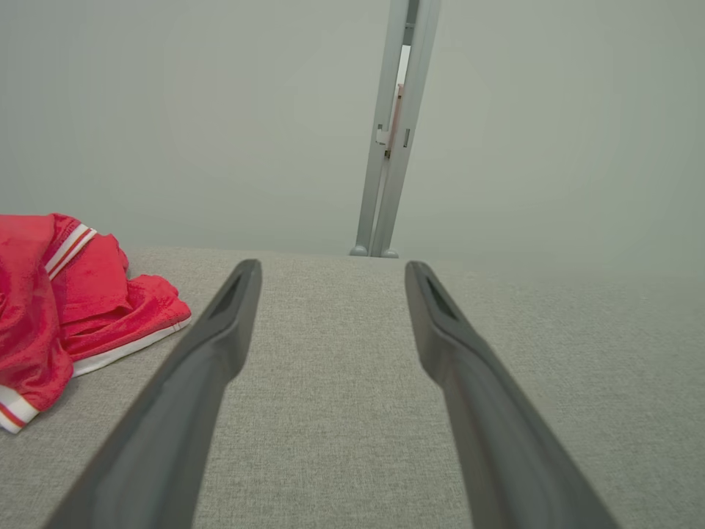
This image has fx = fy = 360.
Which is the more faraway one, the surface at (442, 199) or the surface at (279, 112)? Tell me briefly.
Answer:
The farther one is the surface at (442, 199).
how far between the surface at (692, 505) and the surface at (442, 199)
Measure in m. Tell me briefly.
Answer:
0.616 m
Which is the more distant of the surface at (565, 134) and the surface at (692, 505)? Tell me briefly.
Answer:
Farther: the surface at (565, 134)
